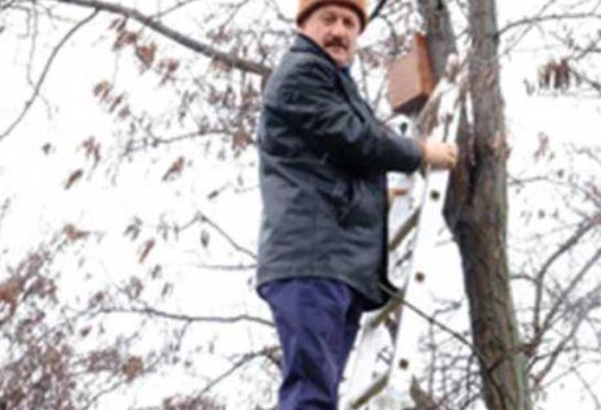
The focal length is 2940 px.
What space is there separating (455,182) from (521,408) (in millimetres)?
854

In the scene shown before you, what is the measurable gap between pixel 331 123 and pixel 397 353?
0.63 metres

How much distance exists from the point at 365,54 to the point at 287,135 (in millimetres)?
7759

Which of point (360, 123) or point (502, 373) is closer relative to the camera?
point (360, 123)

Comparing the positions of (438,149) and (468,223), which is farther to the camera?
(468,223)

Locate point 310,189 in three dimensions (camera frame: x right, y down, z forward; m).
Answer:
(0.03, -0.04, 7.88)

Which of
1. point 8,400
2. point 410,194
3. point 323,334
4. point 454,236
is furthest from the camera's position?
point 8,400

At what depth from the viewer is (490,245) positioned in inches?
420

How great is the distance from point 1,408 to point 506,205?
67.3 ft

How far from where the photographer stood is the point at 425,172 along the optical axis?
8.68 meters

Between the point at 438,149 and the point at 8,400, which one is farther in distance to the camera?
the point at 8,400

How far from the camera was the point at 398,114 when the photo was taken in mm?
9874

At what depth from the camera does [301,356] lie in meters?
7.53

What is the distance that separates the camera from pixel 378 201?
8.22 metres

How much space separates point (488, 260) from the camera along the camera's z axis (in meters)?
10.7

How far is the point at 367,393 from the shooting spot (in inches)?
322

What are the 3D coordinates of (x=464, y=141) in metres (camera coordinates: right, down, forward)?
(0.58, -0.22, 10.39)

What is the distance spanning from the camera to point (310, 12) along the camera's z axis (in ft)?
27.4

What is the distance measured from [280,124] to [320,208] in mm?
302

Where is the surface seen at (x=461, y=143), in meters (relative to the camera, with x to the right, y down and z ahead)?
(0.57, -0.22, 10.39)

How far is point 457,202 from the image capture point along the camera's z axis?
10761 millimetres

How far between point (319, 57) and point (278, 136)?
247 mm

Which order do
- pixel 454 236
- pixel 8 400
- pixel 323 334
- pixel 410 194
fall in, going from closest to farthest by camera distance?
pixel 323 334
pixel 410 194
pixel 454 236
pixel 8 400
